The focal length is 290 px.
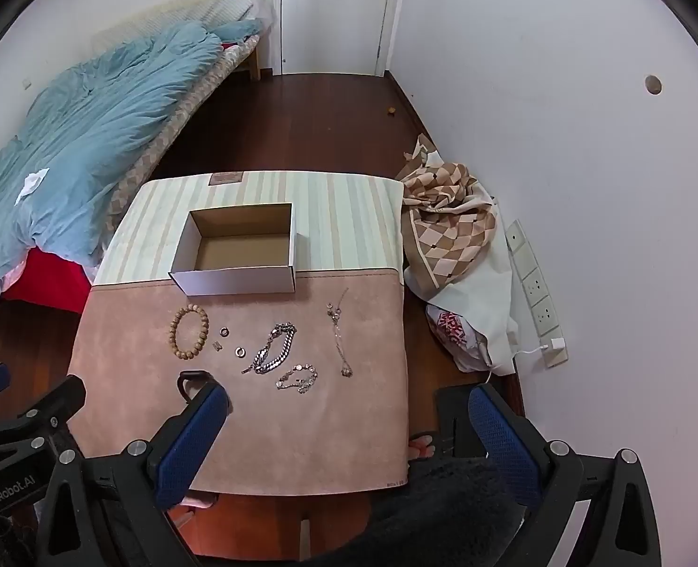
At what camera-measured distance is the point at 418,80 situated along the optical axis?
56.39 inches

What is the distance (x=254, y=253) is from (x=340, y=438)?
0.312 meters

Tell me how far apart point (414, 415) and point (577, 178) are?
0.779m

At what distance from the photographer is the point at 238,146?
134.2 cm

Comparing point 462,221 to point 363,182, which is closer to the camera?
point 363,182

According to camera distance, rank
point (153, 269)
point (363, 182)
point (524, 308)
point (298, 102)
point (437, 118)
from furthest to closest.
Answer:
1. point (298, 102)
2. point (437, 118)
3. point (524, 308)
4. point (363, 182)
5. point (153, 269)

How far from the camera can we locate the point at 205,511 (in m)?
0.542

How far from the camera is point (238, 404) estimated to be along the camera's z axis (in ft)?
1.110

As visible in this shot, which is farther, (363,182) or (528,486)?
(363,182)

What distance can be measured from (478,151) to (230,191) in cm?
89.7

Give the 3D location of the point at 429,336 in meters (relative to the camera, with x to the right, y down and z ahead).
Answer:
(0.255, 0.165, 0.886)

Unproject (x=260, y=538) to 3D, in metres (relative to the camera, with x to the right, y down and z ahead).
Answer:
(-0.241, 0.679, 0.525)

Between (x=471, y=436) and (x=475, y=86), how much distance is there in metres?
1.247

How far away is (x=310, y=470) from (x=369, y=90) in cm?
232.5

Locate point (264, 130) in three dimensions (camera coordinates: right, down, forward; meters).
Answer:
(-0.472, -0.878, 1.436)

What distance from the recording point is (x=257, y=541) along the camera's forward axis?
0.519 metres

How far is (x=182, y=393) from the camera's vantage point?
0.322 m

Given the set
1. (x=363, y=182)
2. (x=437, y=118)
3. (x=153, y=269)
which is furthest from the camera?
(x=437, y=118)

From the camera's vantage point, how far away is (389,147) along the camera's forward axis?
1430 mm

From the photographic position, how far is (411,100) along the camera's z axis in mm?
1601

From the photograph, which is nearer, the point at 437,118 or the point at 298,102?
the point at 437,118

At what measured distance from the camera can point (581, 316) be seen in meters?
0.523

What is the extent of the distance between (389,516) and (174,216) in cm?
62.4
